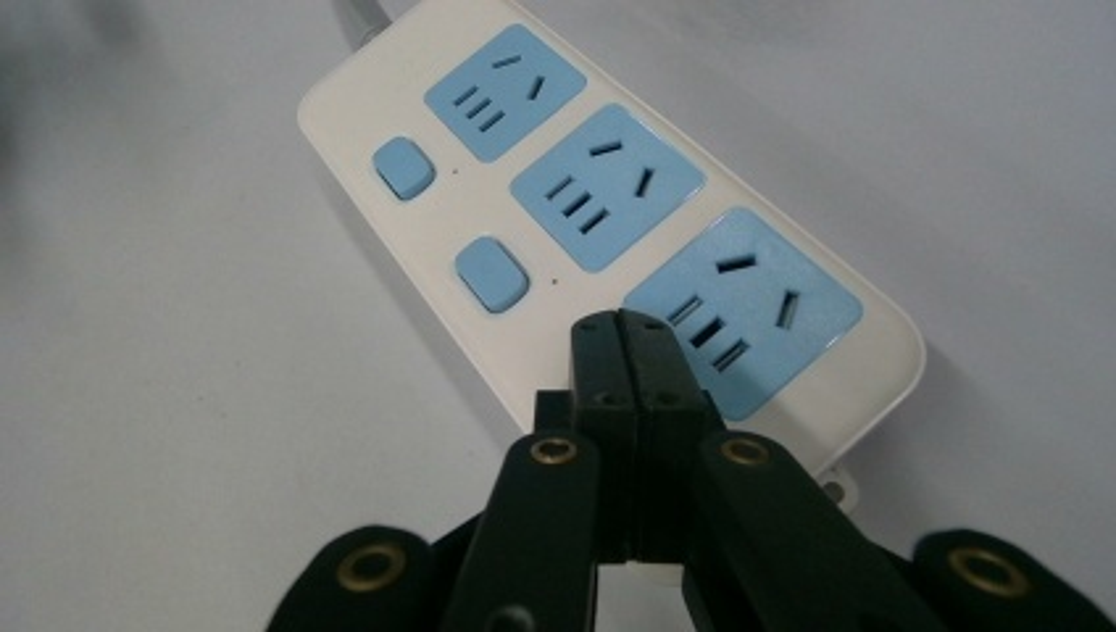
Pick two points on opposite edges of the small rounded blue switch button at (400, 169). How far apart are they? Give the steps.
Physical span ≈ 1.2 cm
Edges: (386, 184), (420, 150)
Span in the image = √((420 − 386)² + (184 − 150)²) = 48 px
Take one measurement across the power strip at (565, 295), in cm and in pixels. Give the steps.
Physical span ≈ 7.1 cm
Edges: (492, 388), (691, 139)
Span in the image = √((691 − 492)² + (388 − 139)²) = 319 px
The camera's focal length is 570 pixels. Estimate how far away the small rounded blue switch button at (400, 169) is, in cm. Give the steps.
Distance from the camera = focal length × physical span ÷ span in the image = 570 × 1.2 ÷ 48 = 14.2 cm
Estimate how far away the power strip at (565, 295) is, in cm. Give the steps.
Distance from the camera = focal length × physical span ÷ span in the image = 570 × 7.1 ÷ 319 = 12.7 cm
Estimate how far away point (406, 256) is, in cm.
13.8
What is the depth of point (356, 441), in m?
0.154
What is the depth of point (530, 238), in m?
0.130
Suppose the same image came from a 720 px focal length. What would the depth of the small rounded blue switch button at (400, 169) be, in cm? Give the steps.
Distance from the camera = focal length × physical span ÷ span in the image = 720 × 1.2 ÷ 48 = 18.0 cm
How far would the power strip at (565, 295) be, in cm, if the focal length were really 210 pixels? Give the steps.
Distance from the camera = focal length × physical span ÷ span in the image = 210 × 7.1 ÷ 319 = 4.7 cm
